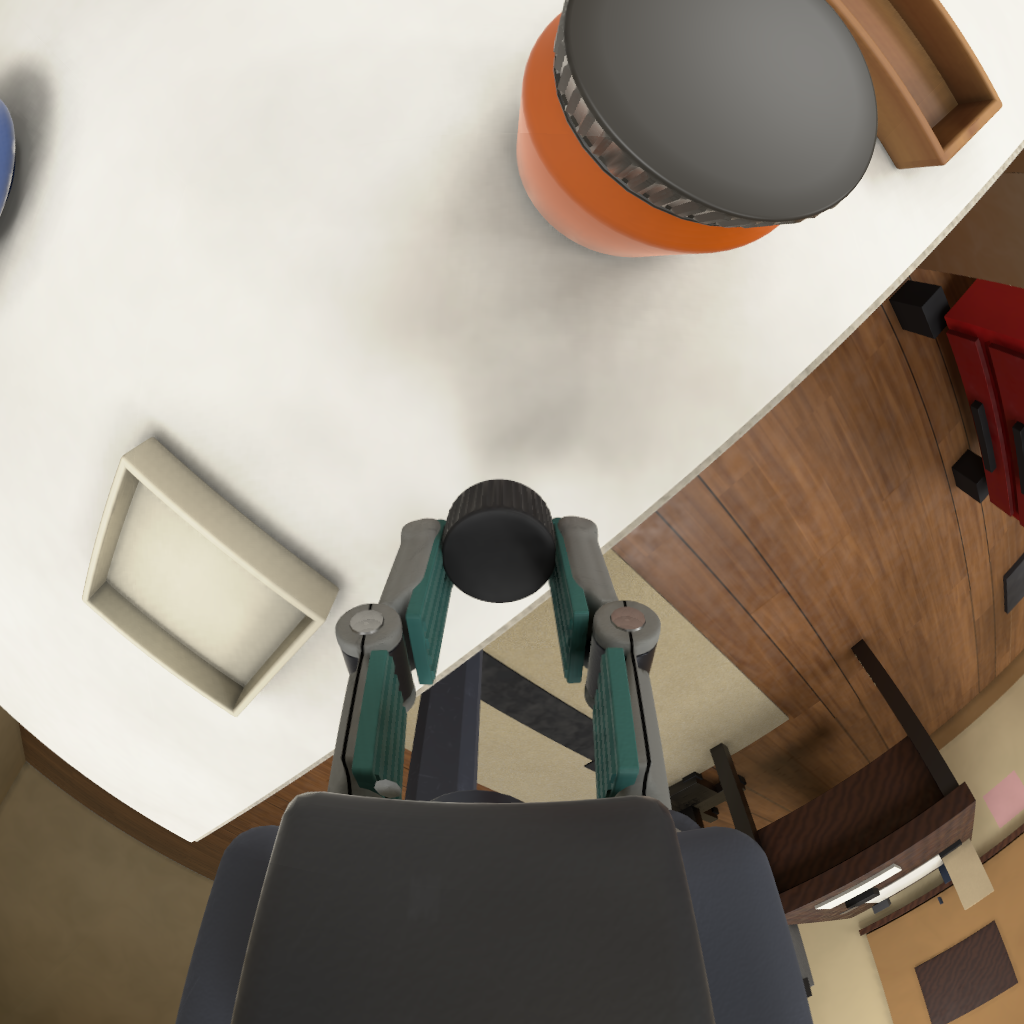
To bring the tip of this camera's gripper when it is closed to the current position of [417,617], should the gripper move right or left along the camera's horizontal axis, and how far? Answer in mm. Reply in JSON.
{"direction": "left", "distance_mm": 17}

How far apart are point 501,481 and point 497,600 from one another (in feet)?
0.11

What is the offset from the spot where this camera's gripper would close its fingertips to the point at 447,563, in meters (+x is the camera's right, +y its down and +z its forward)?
(-0.014, -0.005, -0.004)

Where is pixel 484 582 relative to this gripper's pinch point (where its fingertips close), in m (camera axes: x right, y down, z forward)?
(-0.004, 0.000, -0.001)

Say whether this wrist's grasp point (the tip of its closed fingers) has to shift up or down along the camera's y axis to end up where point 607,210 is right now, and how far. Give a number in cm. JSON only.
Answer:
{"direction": "up", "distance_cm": 8.6}

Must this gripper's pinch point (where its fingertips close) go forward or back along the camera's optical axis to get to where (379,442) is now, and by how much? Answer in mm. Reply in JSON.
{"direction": "forward", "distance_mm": 56}

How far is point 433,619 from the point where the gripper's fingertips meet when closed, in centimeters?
2.6

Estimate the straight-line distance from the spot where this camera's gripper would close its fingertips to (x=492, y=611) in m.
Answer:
0.10

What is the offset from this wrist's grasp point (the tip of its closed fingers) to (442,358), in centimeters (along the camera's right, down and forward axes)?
(-2.3, -7.7, 4.0)

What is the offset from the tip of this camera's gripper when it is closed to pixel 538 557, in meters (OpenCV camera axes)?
(0.011, -0.007, -0.005)

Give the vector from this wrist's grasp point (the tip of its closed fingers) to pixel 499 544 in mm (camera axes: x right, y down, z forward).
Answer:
(0, -11, -7)

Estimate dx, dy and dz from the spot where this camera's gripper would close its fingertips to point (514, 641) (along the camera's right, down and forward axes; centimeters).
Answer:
(1.1, 35.6, 122.9)

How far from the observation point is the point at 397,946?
2.1cm

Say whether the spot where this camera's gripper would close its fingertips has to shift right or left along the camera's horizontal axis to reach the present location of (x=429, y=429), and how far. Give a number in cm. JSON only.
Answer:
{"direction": "left", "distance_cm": 2.9}

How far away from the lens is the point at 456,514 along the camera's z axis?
0.13 metres

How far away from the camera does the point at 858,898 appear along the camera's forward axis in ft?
3.46

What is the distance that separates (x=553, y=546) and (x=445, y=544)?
29 mm

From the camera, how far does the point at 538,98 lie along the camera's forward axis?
0.254ft

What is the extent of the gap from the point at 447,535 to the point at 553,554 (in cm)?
2.9

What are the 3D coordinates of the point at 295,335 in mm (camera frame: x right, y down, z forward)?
(-85, -69, 168)
